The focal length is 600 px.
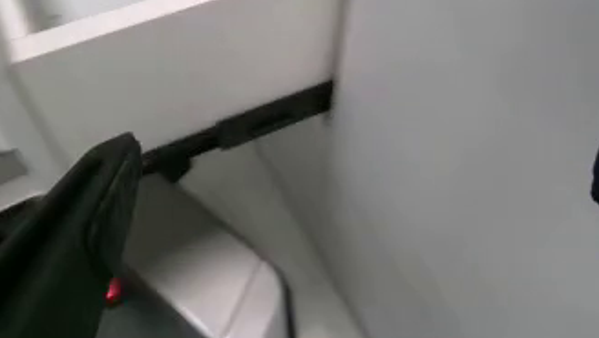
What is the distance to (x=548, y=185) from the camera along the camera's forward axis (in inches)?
10.94

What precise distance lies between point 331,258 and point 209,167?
0.782 ft

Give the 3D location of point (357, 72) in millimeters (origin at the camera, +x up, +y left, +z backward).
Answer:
(70, -42, -436)

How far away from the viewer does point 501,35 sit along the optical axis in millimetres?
271

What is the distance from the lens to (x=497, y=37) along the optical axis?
0.27 m

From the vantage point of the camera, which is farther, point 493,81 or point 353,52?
point 353,52

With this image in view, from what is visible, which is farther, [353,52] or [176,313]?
[176,313]

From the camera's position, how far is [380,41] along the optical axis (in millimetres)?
382

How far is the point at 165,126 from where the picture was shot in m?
0.46

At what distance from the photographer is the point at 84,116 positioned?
0.41 m

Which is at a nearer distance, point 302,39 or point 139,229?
point 302,39

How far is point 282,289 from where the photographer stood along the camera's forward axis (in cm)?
56.5

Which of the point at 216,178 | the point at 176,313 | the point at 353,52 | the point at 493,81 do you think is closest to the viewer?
the point at 493,81

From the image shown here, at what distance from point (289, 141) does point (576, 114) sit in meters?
0.45

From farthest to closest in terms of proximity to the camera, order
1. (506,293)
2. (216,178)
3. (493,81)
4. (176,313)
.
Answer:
(216,178) > (176,313) > (506,293) > (493,81)

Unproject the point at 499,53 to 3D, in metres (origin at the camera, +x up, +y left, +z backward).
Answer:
(0.054, -0.094, -0.277)

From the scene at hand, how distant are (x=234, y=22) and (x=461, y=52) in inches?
6.56

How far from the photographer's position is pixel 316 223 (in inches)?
27.30

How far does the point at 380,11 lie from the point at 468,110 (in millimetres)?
92

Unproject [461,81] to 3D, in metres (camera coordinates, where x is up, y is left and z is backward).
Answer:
(0.046, -0.085, -0.314)

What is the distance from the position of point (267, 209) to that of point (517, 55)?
0.55m

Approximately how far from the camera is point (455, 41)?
30.6 centimetres

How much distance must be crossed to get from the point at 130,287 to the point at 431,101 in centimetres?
36.2
